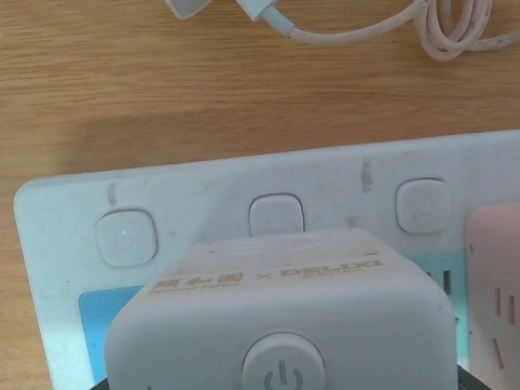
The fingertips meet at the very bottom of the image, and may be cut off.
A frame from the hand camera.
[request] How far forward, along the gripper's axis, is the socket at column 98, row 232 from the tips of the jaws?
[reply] 3.3 centimeters
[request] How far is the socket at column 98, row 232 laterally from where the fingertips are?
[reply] 5.5 centimeters to the left
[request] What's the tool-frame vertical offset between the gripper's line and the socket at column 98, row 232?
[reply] 2.2 centimeters up
